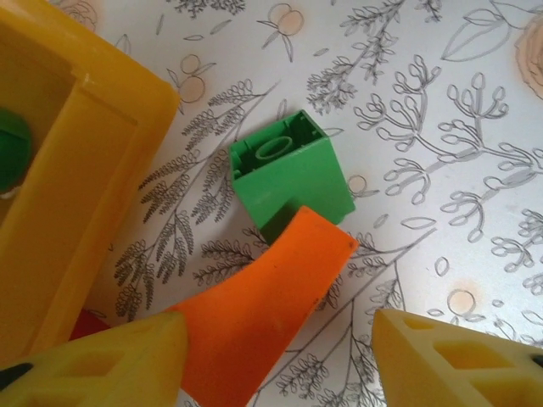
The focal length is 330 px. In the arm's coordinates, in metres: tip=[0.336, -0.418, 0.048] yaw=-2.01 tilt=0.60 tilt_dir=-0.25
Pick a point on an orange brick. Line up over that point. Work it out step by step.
Orange brick: pixel (263, 326)
Where the gripper would land: (280, 324)
Offset right in the image ≈ -0.004 m
Offset up in the image ≈ 0.000 m
Image right, in the arm's axes = (cos(yaw), sin(yaw)) = (cos(-2.01), sin(-2.01)) = (-0.425, -0.905)
Image up, in the arm's axes = (-sin(yaw), cos(yaw)) = (0.905, -0.425)
Move = offset right · image right + offset up · image up = -0.004 · (-0.425, -0.905) + 0.000 · (0.905, -0.425) = (0.002, 0.004) m
Goal = tip + move = (0.336, -0.418) + (0.002, 0.004) = (0.338, -0.414) m
Length of the move = √(0.002² + 0.004²) = 0.004 m
Lined up before moving (within 0.02 m)? 0.004 < 0.02, so yes
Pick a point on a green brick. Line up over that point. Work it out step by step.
Green brick: pixel (291, 174)
Where the gripper would land: (280, 324)
Offset right in the image ≈ 0.004 m
Offset up in the image ≈ 0.043 m
Image right, in the arm's axes = (cos(yaw), sin(yaw)) = (cos(-2.01), sin(-2.01)) = (-0.425, -0.905)
Image up, in the arm's axes = (-sin(yaw), cos(yaw)) = (0.905, -0.425)
Move = offset right · image right + offset up · image up = 0.004 · (-0.425, -0.905) + 0.043 · (0.905, -0.425) = (0.037, -0.022) m
Goal = tip + move = (0.336, -0.418) + (0.037, -0.022) = (0.373, -0.440) m
Length of the move = √(0.037² + (-0.022)²) = 0.043 m
Lined up before moving (within 0.02 m)? 0.043 ≥ 0.02, so no
